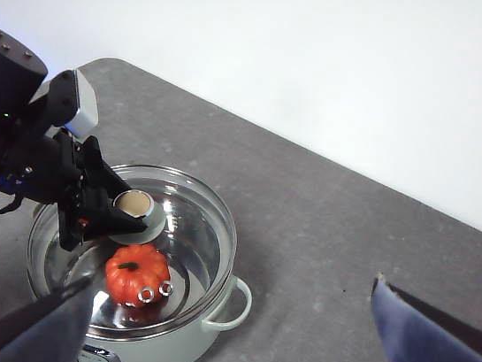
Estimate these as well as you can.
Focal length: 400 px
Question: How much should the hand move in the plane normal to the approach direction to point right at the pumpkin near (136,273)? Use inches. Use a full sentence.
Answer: The alignment correction needed for the pumpkin near (136,273) in the gripper's frame is 4.6 inches left and 6.8 inches down.

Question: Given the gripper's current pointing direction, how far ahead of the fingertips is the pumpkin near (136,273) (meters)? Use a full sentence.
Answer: In the pointing direction, the distance still to close between the jaws and the pumpkin near (136,273) is 0.305 meters.

